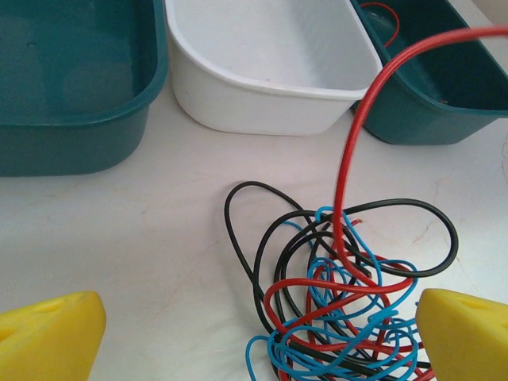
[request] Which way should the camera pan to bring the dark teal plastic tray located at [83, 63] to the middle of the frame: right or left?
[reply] left
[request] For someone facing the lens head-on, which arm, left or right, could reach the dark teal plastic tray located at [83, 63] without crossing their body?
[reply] right
